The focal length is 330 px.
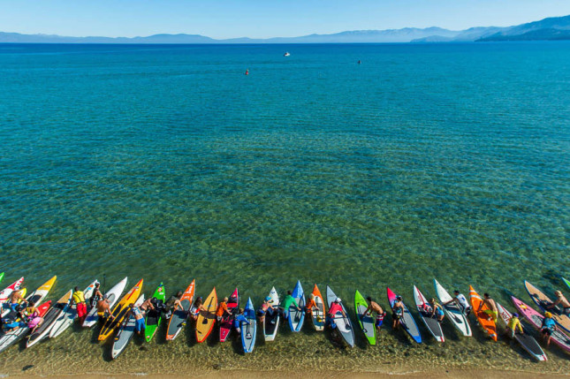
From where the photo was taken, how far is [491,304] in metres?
17.6

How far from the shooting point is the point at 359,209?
29.0 m

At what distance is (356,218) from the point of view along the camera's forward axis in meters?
27.7

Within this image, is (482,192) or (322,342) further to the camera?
(482,192)

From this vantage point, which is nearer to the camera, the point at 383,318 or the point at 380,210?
the point at 383,318

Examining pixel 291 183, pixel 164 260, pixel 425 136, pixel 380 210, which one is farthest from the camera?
pixel 425 136

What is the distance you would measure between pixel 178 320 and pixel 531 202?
30.7 m

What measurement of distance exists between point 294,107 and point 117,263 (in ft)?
164

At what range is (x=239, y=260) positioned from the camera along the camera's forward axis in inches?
916

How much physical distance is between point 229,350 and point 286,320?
11.3 ft

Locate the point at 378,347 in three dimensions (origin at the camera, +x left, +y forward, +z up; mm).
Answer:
(-4764, 16766, -8045)

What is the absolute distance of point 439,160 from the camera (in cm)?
3862

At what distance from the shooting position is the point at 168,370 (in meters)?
15.6

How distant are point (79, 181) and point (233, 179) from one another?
1568 centimetres

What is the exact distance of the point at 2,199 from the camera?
99.2 feet

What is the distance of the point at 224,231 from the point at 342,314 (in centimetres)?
1198

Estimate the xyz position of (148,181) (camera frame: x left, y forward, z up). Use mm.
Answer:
(14076, 34094, 823)

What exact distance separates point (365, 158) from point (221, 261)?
23.3 meters

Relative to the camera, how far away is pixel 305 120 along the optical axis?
5600 centimetres

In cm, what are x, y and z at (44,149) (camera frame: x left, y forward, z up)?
(3060, 4197, 506)

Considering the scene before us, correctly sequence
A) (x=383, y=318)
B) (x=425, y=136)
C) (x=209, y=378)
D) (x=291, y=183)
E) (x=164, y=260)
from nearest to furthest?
(x=209, y=378) < (x=383, y=318) < (x=164, y=260) < (x=291, y=183) < (x=425, y=136)

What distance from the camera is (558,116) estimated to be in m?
54.5

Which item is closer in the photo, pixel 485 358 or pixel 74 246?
pixel 485 358
